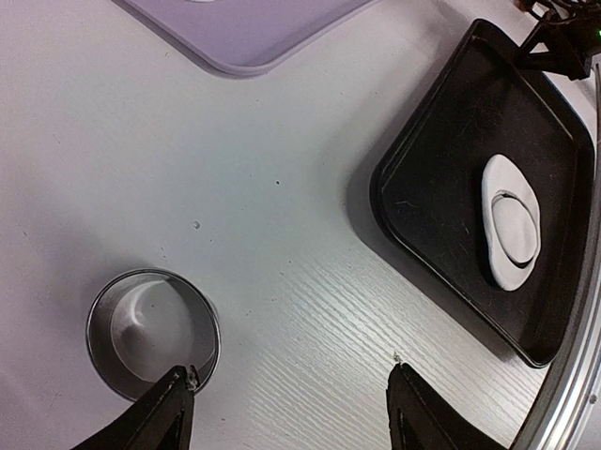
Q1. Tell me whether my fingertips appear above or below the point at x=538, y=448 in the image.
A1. The fingertips appear above the point at x=538, y=448 in the image.

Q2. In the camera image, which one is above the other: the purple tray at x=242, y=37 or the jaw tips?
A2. In the camera image, the purple tray at x=242, y=37 is above the jaw tips.

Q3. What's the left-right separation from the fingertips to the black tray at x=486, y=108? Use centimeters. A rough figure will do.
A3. 21 centimeters right, roughly.

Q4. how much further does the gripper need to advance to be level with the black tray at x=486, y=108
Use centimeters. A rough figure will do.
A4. It's 24 centimeters.

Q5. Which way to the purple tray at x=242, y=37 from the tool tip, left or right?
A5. left

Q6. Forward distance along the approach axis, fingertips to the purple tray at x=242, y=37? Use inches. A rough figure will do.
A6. 8 inches forward.

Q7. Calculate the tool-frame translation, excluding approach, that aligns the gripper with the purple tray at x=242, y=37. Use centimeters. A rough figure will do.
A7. It's 4 centimeters left and 13 centimeters up in the gripper's frame.

